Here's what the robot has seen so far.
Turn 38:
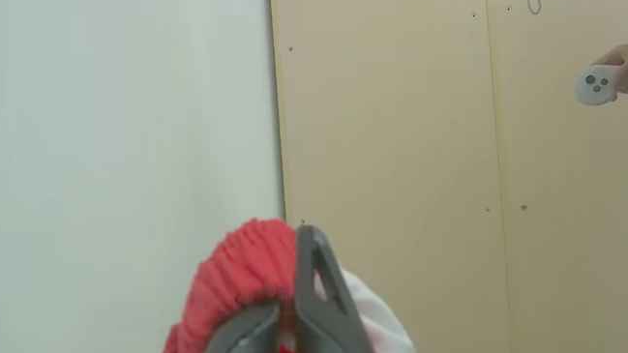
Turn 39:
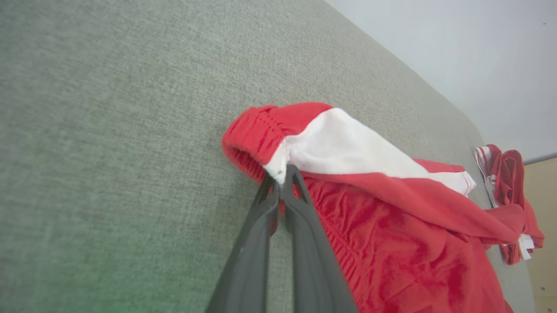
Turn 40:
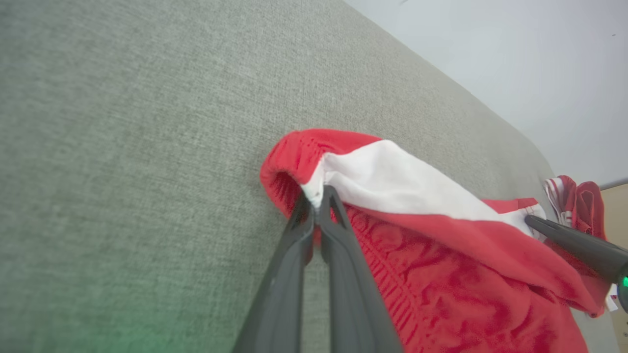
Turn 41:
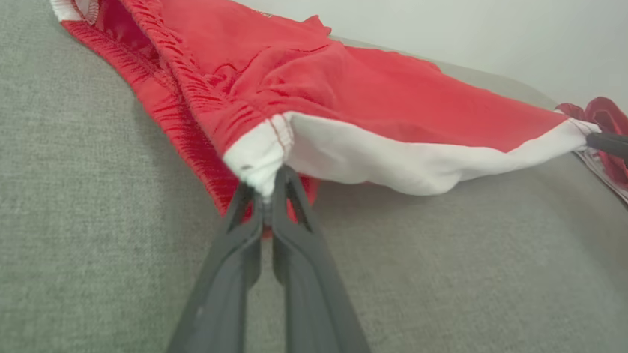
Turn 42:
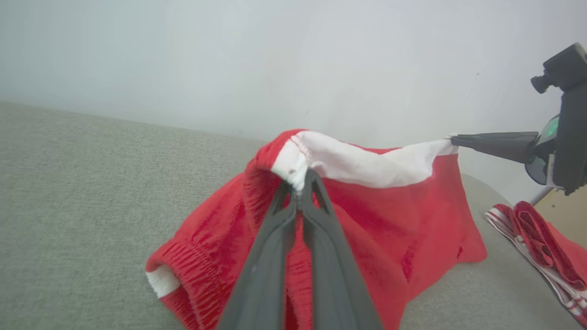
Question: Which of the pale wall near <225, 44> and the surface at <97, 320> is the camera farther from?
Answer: The pale wall near <225, 44>.

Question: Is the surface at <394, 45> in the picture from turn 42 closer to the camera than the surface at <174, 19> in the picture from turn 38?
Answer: Yes.

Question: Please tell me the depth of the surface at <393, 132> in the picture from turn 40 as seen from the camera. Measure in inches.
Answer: Approximately 7.0 inches.

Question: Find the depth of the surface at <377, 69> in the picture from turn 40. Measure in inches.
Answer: Approximately 8.1 inches.

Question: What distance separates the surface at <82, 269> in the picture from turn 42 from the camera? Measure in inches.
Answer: Approximately 5.5 inches.

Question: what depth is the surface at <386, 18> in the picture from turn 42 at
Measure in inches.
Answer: Approximately 17.5 inches.

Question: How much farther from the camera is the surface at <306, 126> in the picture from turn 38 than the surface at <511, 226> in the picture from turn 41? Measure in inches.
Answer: 36.6 inches.

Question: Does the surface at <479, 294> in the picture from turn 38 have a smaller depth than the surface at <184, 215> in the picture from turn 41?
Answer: No.

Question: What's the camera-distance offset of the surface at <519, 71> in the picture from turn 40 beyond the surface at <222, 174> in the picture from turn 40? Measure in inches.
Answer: Approximately 15.7 inches.

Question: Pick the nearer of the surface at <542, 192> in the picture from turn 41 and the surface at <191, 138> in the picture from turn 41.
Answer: The surface at <191, 138> in the picture from turn 41.

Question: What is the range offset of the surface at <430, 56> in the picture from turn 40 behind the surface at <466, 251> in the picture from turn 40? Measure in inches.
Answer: Approximately 13.4 inches.

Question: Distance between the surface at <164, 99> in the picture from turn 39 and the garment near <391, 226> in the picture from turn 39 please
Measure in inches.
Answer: Approximately 6.4 inches.

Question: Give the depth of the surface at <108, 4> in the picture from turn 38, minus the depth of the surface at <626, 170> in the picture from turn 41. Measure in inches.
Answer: 19.7 inches.

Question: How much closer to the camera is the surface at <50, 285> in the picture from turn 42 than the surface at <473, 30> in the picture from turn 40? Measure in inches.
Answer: 11.7 inches.

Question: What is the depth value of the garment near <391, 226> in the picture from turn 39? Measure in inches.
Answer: Approximately 5.8 inches.

